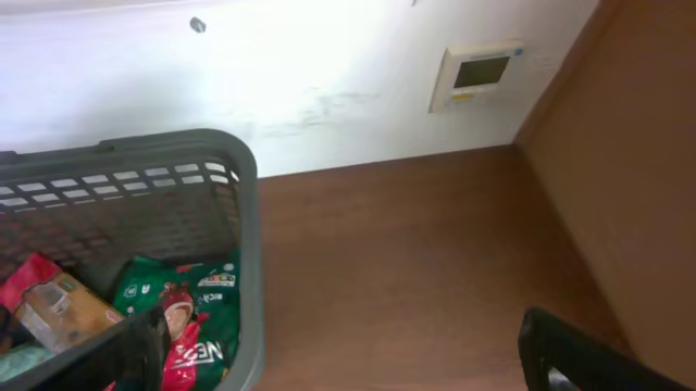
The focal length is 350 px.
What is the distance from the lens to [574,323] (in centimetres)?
57.0

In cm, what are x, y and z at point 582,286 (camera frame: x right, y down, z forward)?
(41.0, 15.9, 60.4)

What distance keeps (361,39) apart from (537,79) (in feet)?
1.10

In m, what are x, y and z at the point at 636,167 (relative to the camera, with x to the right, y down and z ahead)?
(0.418, -0.038, 0.500)

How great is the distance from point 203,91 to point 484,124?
51.5cm

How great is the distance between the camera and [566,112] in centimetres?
61.4

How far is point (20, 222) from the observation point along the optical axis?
1.495 ft

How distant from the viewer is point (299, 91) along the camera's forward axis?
21.60 inches

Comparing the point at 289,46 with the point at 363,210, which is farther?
the point at 363,210

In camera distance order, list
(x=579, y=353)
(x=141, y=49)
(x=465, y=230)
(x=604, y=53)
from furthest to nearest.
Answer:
(x=465, y=230) → (x=604, y=53) → (x=141, y=49) → (x=579, y=353)

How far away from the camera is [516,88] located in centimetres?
62.1

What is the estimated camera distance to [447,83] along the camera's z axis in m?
0.57

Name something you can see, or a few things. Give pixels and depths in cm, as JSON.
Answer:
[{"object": "small white box", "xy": [476, 74], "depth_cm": 56.7}, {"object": "green packet", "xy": [206, 299], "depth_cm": 46.3}, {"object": "container", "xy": [141, 196], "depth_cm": 45.5}]

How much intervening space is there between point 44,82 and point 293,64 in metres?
0.33

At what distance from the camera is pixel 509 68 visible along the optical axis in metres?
0.57

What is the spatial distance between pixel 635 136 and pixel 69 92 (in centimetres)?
79.3

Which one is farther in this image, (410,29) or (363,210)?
(363,210)

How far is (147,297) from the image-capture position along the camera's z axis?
48.4 cm
